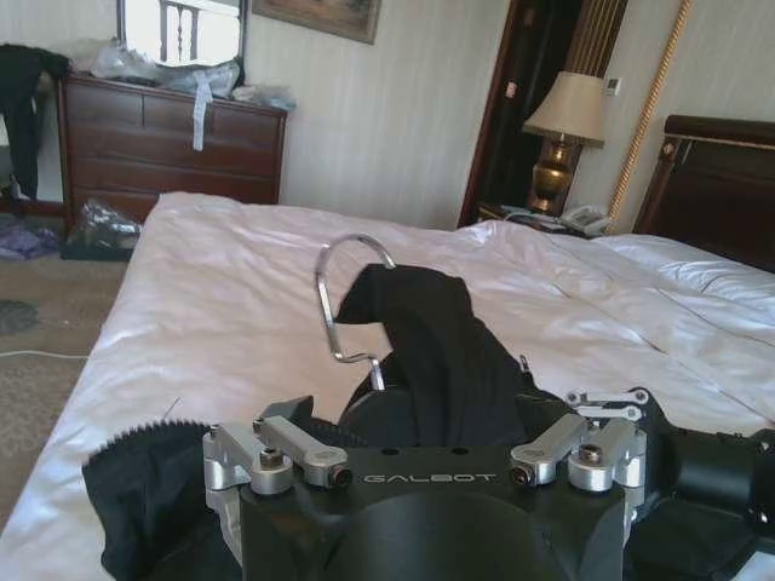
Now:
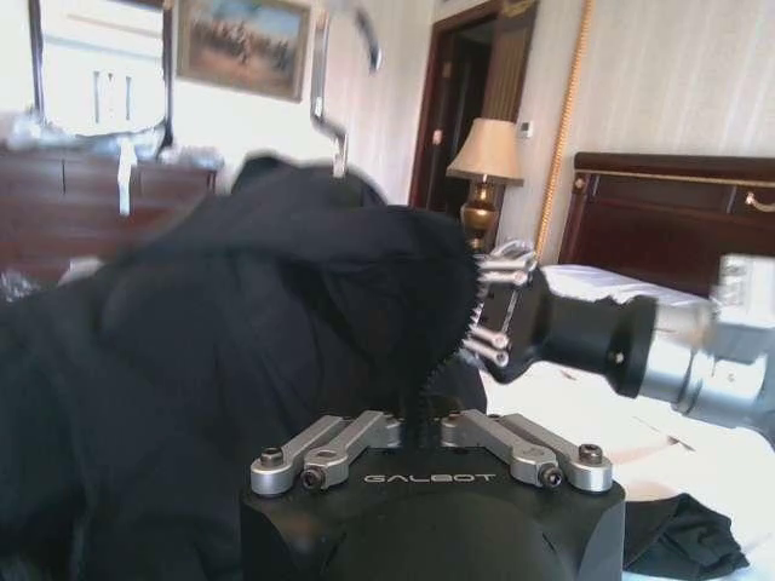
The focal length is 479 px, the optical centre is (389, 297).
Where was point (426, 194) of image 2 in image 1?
[493, 150]
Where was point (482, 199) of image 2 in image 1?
[557, 159]
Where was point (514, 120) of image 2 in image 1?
[600, 76]
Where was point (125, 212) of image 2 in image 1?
[198, 148]
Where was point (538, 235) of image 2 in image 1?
[613, 201]
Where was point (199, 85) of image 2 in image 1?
[273, 21]
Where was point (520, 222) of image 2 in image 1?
[594, 186]
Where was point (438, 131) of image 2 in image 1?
[513, 83]
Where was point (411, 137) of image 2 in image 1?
[483, 88]
